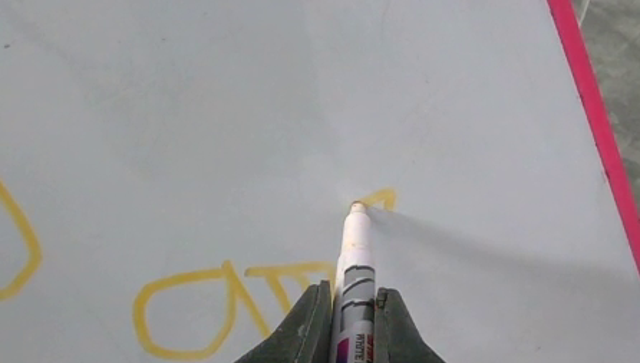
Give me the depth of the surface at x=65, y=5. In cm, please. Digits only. 15
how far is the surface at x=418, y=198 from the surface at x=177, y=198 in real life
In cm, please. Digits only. 7
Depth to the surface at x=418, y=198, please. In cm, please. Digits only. 18
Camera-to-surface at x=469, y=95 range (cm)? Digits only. 17
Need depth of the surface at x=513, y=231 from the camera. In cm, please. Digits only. 19
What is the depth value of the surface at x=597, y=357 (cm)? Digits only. 22
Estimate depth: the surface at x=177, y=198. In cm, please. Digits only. 18
